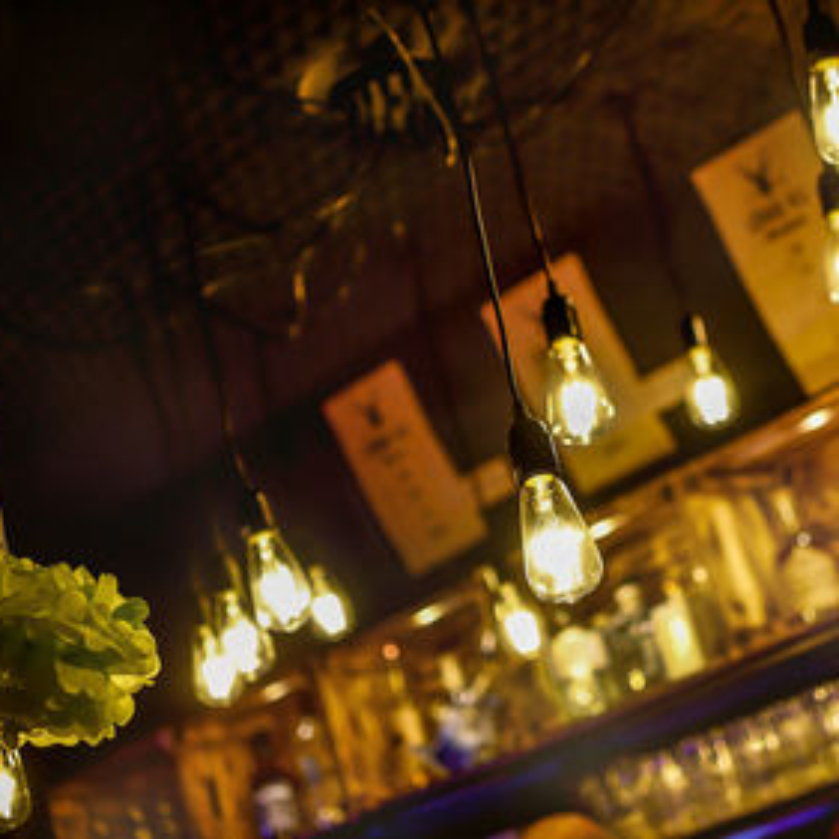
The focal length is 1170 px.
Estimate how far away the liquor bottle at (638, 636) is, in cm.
410.5
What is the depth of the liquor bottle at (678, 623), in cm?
399.2
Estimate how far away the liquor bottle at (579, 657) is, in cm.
412.1
